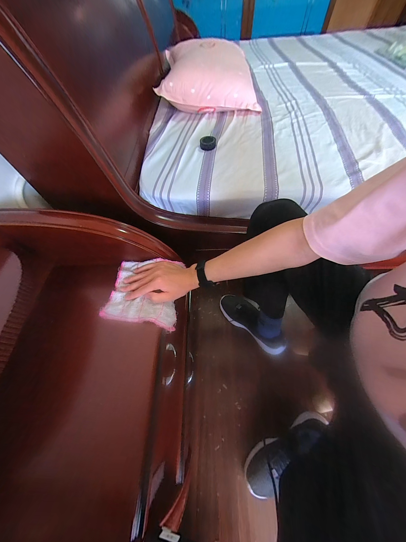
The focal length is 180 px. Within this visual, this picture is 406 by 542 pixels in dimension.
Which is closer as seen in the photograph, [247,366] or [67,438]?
[67,438]

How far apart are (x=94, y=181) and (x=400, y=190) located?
56.8 cm

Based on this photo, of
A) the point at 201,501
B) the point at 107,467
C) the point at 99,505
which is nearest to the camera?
the point at 99,505

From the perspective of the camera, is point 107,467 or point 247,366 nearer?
point 107,467

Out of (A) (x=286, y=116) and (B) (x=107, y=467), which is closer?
(B) (x=107, y=467)

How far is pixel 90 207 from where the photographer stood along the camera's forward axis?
1.739 feet

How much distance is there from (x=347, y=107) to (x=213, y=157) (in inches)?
24.39

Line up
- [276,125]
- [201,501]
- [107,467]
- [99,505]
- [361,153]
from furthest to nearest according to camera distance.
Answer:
[276,125] > [361,153] > [201,501] > [107,467] > [99,505]

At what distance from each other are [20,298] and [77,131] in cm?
34.4

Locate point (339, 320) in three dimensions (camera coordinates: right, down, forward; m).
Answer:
(0.319, 0.116, 0.428)

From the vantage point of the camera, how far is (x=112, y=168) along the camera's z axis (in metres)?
0.47

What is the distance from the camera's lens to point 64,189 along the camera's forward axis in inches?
19.02

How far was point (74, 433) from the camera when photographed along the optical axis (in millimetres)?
407

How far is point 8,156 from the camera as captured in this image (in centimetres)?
41.5

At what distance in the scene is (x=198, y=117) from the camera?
84.9 cm

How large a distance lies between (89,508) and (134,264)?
445 mm

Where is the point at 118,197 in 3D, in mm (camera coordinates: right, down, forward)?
(-231, -201, 500)

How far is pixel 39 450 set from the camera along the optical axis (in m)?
0.36

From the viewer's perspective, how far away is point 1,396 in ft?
1.28

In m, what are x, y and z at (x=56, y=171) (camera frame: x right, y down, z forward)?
(-0.354, -0.241, 0.443)

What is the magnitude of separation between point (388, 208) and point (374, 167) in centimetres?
54.8

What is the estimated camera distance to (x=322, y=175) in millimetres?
573

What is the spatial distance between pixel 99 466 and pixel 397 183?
0.67m
